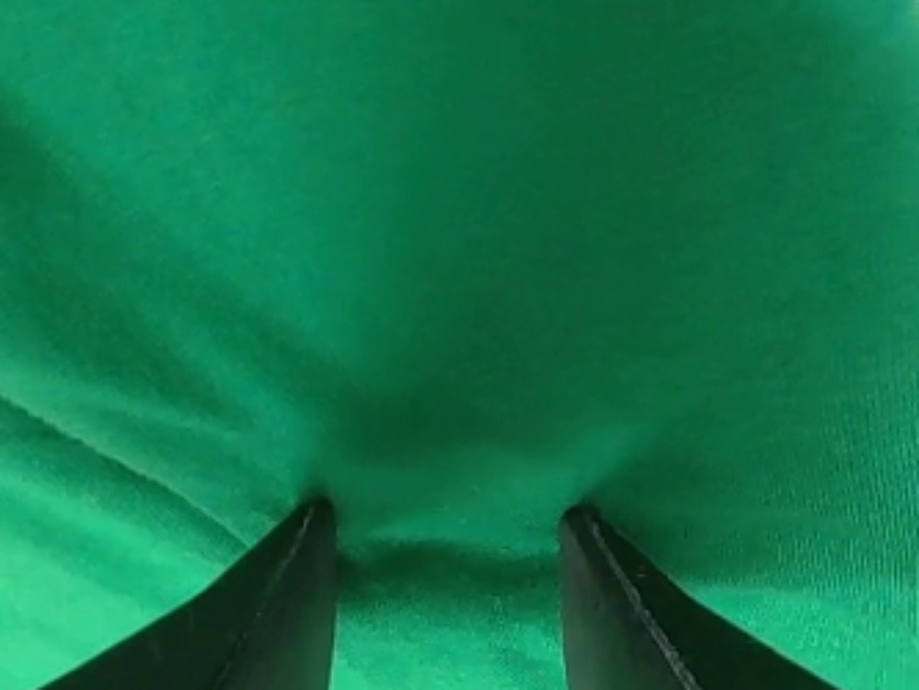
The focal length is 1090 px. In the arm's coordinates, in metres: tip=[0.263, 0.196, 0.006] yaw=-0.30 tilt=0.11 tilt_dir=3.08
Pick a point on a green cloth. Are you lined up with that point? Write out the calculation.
Green cloth: at (111, 142)
Where the gripper would land: (445, 531)
Offset right in the picture ≈ -0.031 m
Offset up in the picture ≈ 0.064 m
Picture right, in the arm's axes = (cos(yaw), sin(yaw)) = (cos(-0.30), sin(-0.30)) = (0.955, -0.296)
Picture up, in the arm's axes = (-sin(yaw), cos(yaw)) = (0.296, 0.955)
Move = offset right · picture right + offset up · picture up = -0.031 · (0.955, -0.296) + 0.064 · (0.296, 0.955) = (-0.011, 0.070) m
Goal = tip + move = (0.263, 0.196) + (-0.011, 0.070) = (0.252, 0.266) m
Distance to move = √((-0.011)² + 0.070²) = 0.071 m
Lined up (within 0.02 m)? 0.071 ≥ 0.02, so no
